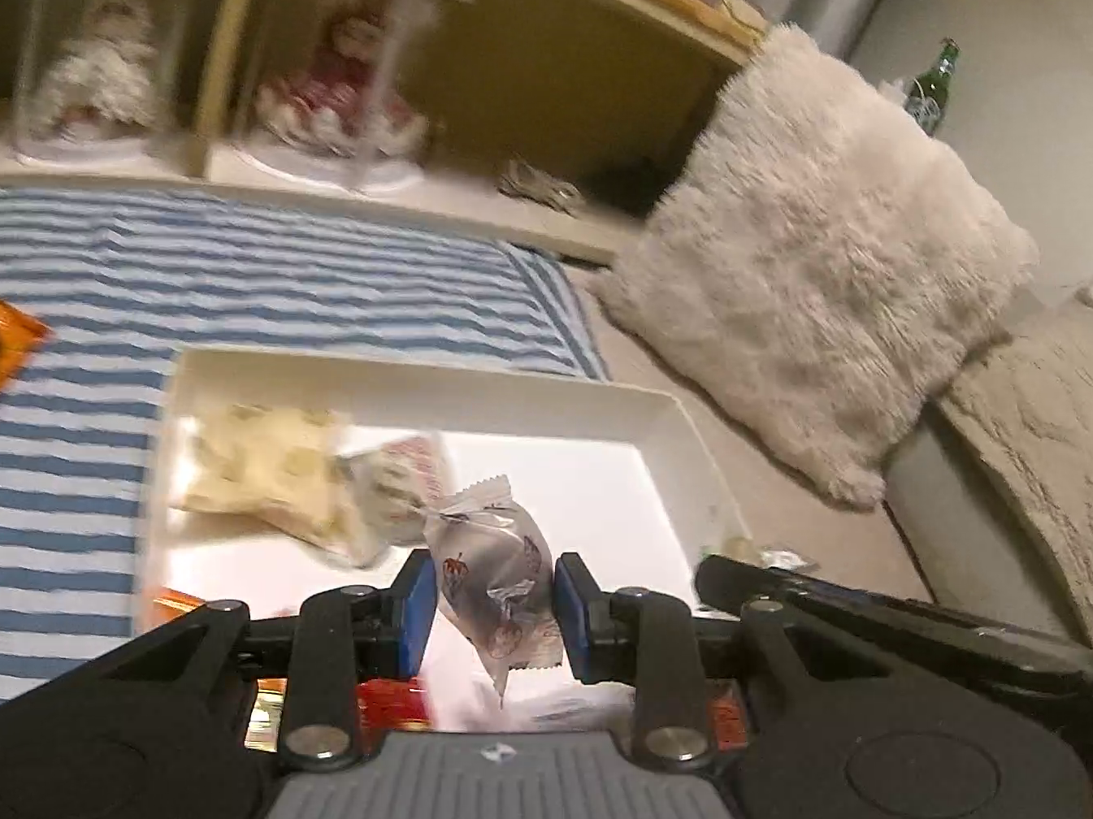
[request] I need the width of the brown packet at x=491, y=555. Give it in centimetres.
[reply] Approx. 2.9 cm.
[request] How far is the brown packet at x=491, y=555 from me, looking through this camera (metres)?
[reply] Approx. 0.138 m.
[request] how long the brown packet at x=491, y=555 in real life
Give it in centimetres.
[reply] Approx. 4.7 cm.
